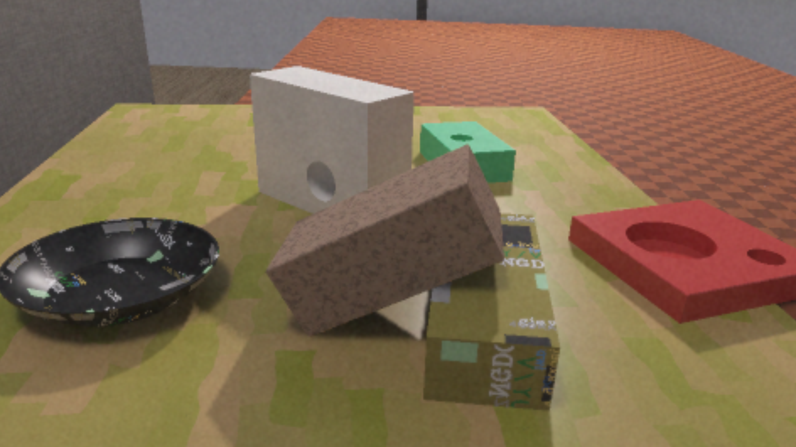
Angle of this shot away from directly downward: 66°
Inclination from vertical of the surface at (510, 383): 0°
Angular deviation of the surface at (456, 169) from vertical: 61°
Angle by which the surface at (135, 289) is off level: 0°
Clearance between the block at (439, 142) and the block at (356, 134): 5.6 cm
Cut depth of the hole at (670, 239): 1.0 cm
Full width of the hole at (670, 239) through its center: 4.3 cm
